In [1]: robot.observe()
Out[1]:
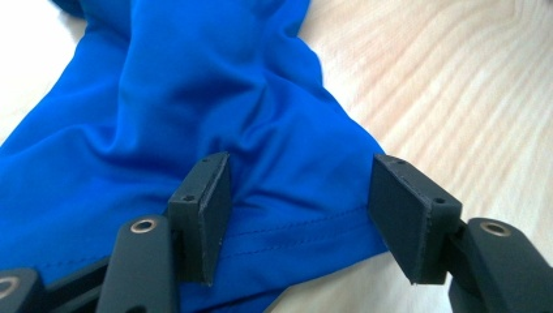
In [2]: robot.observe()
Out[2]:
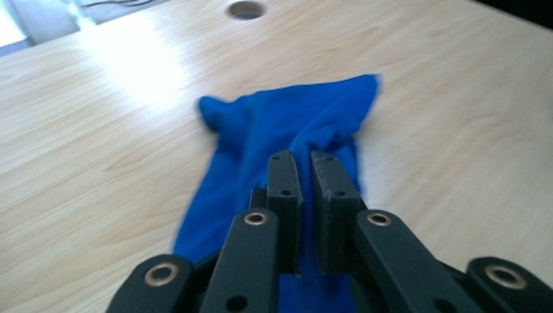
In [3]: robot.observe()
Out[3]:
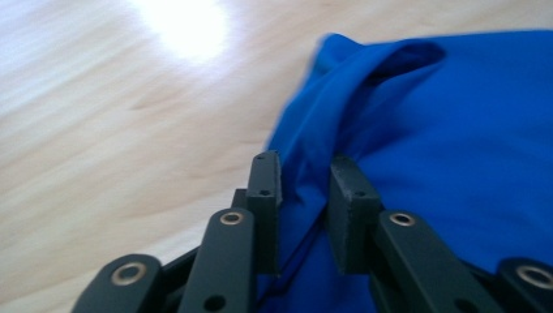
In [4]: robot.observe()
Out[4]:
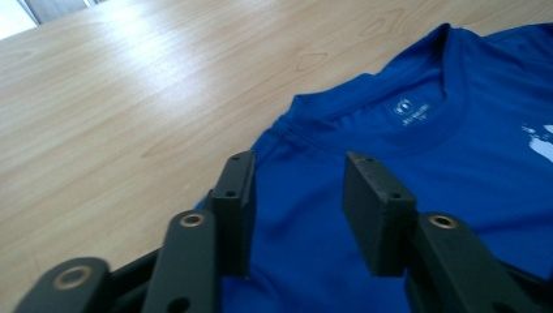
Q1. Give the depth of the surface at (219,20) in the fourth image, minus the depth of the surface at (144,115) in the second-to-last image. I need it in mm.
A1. 114 millimeters.

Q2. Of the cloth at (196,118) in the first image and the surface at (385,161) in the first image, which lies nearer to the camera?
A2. The surface at (385,161) in the first image.

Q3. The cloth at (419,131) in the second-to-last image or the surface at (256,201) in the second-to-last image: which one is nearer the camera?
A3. The surface at (256,201) in the second-to-last image.

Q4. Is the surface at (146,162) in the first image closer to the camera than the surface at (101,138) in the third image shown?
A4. Yes.

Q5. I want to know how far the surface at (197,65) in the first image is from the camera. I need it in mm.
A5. Approximately 108 millimeters.

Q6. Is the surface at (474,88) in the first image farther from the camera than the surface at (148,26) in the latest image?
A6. No.

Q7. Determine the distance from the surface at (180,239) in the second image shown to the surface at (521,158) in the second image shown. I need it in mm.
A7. Approximately 265 millimeters.

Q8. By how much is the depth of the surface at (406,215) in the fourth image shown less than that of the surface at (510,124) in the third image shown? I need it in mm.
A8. 31 millimeters.

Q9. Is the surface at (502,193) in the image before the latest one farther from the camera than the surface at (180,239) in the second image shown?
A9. No.

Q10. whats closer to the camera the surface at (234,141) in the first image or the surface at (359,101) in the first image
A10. The surface at (234,141) in the first image.

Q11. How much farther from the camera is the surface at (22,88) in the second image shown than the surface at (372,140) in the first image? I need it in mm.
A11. 155 millimeters.

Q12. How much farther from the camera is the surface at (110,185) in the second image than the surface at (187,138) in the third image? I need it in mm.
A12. 68 millimeters.

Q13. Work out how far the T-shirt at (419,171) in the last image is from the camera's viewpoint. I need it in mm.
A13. Approximately 160 millimeters.

